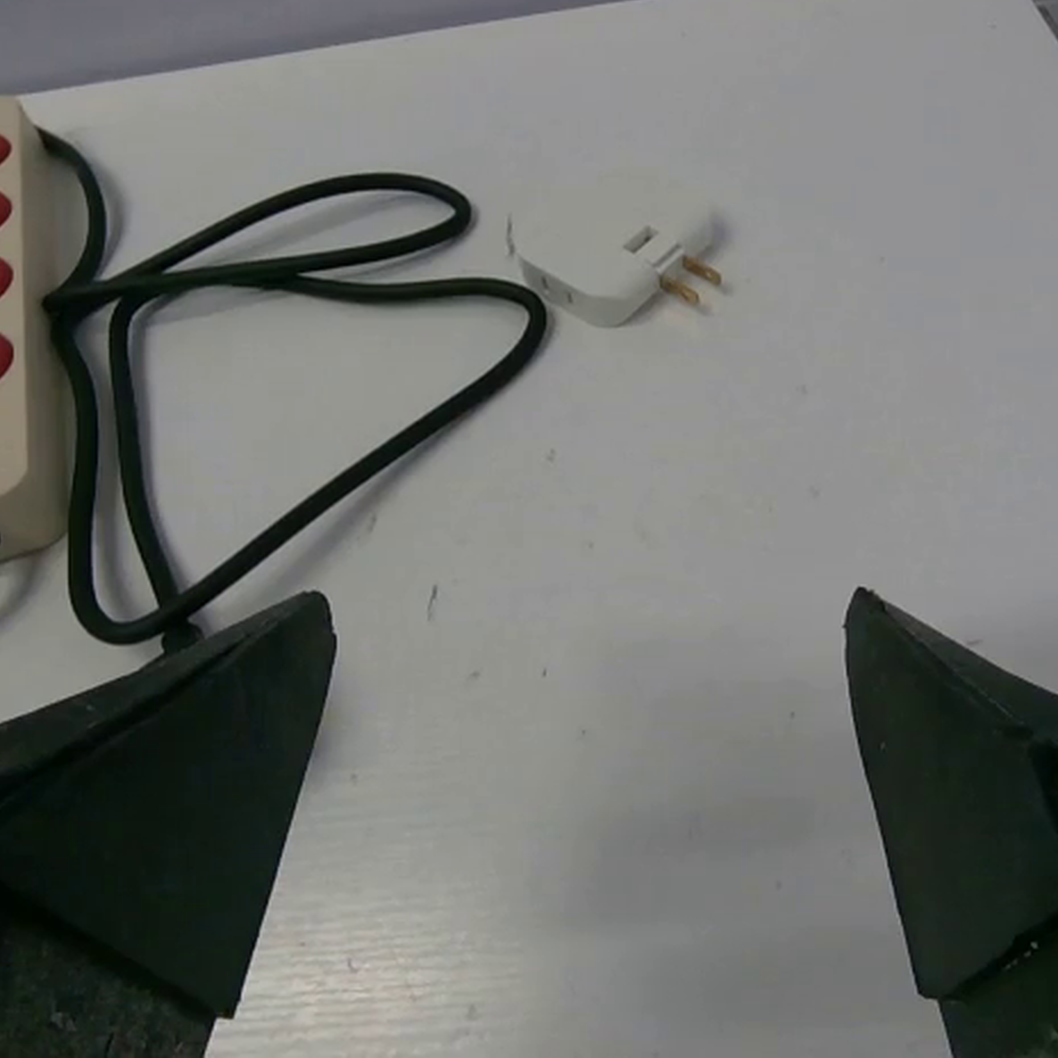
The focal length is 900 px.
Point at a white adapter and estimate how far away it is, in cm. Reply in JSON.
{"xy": [613, 240], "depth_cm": 33.1}
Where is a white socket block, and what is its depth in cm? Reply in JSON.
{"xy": [1, 483], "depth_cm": 27.6}
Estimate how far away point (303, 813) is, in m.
0.237
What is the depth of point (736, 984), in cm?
20.5
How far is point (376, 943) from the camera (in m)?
0.218
